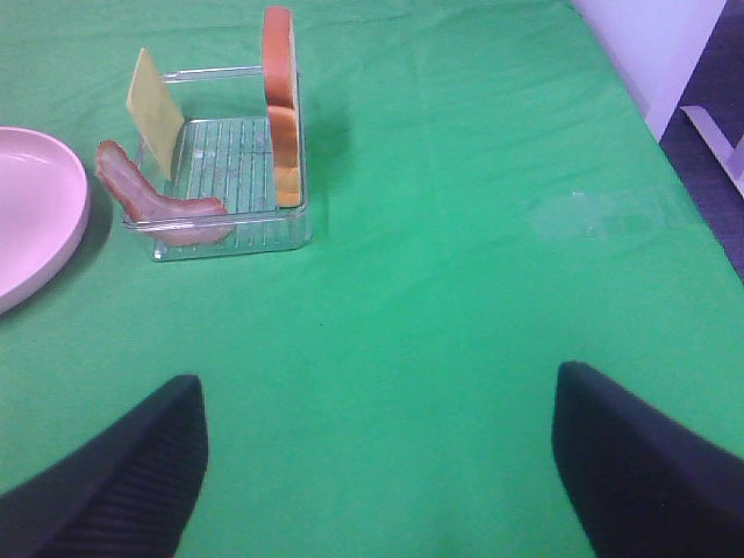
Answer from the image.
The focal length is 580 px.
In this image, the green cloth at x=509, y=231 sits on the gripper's right.
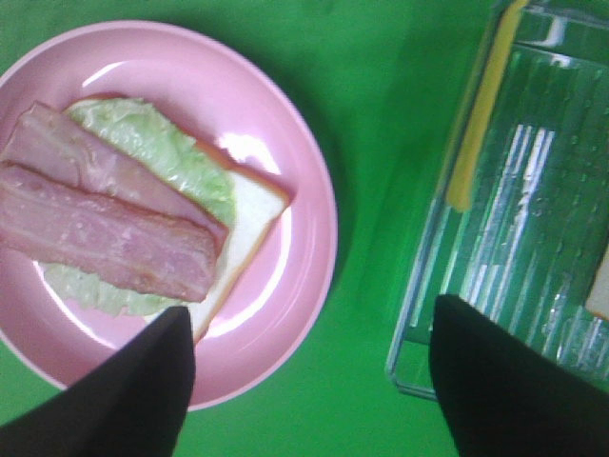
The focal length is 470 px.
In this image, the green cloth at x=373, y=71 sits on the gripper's right.
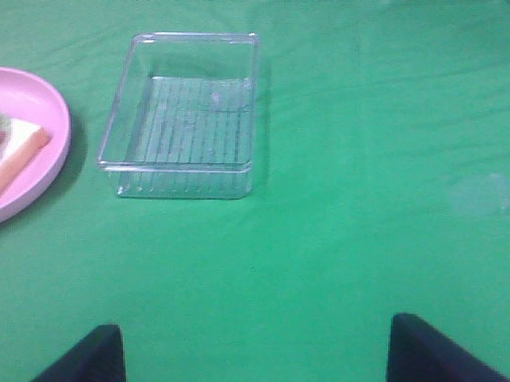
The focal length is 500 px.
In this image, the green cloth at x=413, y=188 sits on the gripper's right.
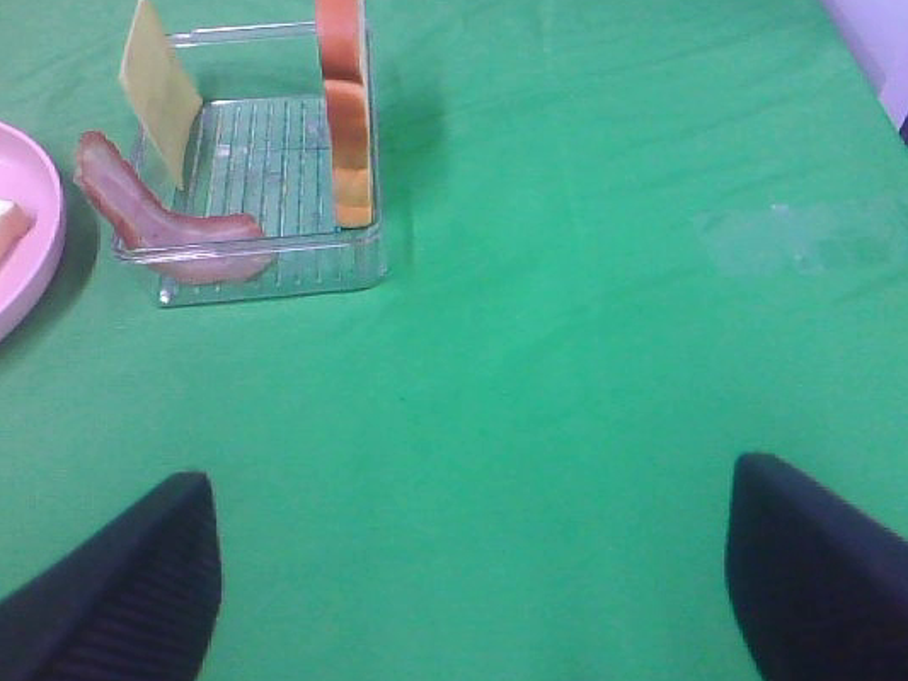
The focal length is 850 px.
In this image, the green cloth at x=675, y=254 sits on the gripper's right.
